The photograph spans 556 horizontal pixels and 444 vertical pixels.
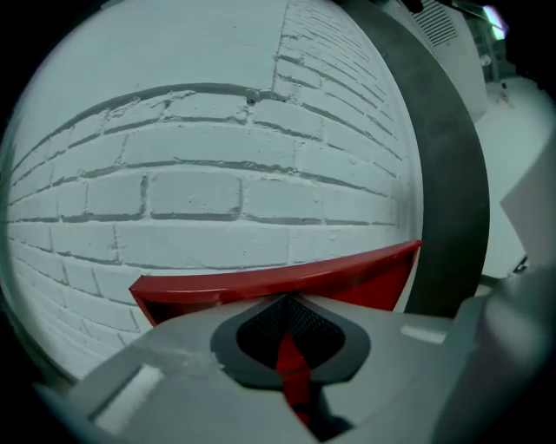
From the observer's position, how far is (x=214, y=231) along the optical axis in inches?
5.55

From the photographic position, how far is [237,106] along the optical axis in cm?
13.4

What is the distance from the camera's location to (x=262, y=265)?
16.2 centimetres

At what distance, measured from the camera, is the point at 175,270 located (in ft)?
0.421

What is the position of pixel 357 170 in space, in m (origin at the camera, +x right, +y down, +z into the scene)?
(0.137, -0.094, 0.203)

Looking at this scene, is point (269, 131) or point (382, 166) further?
point (382, 166)

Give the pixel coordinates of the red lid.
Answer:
(278, 282)

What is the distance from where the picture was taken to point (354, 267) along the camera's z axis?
113mm

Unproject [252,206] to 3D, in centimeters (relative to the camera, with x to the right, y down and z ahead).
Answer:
(-3.3, -2.0, 15.3)

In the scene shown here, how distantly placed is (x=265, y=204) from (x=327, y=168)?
10.9 centimetres

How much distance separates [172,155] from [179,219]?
3.02 inches

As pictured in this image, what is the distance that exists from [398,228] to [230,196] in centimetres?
37.4

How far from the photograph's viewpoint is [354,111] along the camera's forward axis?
0.649 feet

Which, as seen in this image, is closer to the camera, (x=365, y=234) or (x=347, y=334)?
(x=347, y=334)

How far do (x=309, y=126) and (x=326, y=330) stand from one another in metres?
0.237

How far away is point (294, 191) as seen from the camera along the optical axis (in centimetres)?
16.8

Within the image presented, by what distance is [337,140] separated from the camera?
18.6 centimetres
